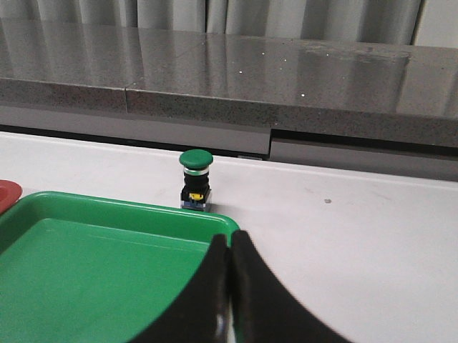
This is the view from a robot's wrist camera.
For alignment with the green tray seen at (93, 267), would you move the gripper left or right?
Left.
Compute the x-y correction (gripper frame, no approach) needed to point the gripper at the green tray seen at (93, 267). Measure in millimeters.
134 millimetres left, 145 millimetres down.
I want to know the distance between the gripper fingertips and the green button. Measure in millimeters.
Roughly 279 millimetres.
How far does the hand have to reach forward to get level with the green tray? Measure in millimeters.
Roughly 188 millimetres.
